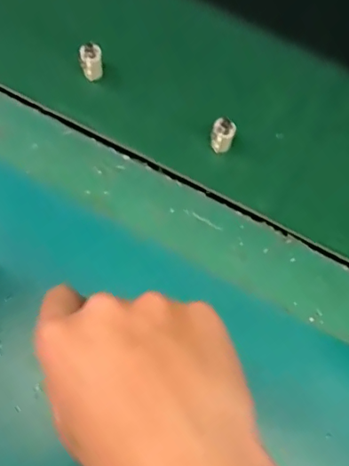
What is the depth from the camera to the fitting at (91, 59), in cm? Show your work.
Opposite edges: (89, 42), (92, 82)
Physical size parallel to the image plane ≈ 2.9 cm
Size in the image = √((92 - 89)² + (82 - 42)²) = 40 px
Focal length ≈ 520 px
Distance = focal length × physical size / size in the image = 520 × 2.9 / 40 = 37.7 cm
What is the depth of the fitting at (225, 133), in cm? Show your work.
Opposite edges: (223, 117), (223, 153)
Physical size parallel to the image plane ≈ 2.5 cm
Size in the image = 153 - 117 = 36 px
Distance = focal length × physical size / size in the image = 520 × 2.5 / 36 = 36.1 cm
